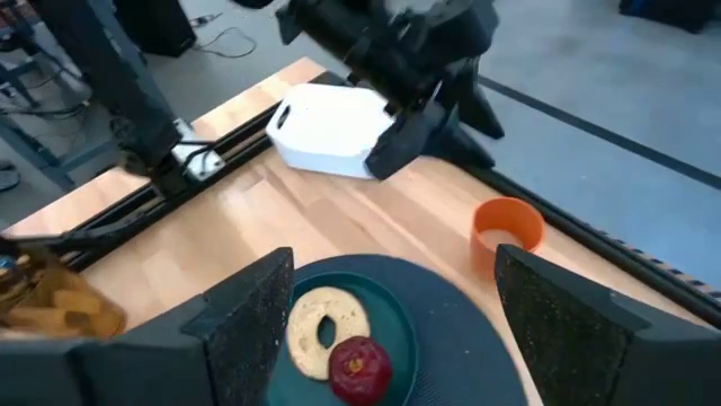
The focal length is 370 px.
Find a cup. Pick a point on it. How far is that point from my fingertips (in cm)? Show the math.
Where the fingertips would meet: pixel (395, 263), depth ≈ 10.9 cm
Cup: pixel (509, 223), depth ≈ 46.3 cm
Ahead = object depth - fingertip depth = 46.3 - 10.9 = 35.4 cm
Right of the fingertips ≈ 17.9 cm
Down from the fingertips ≈ 1.1 cm
Total distance = sqrt(ahead^2 + right^2 + down^2) = sqrt(35.4^2 + 17.9^2 + 1.1^2) = 39.7 cm
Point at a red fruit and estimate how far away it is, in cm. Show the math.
Location: (362, 370)
Edge pixels: (329, 371), (391, 371)
Span in pixels = 391 - 329 = 62 px
Physical span ≈ 6.1 cm
Distance from the camera = focal length * physical span / span in pixels = 370 * 6.1 / 62 = 36.4 cm
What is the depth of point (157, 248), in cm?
58.0
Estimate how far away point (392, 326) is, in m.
0.44
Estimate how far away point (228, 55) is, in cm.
254.0
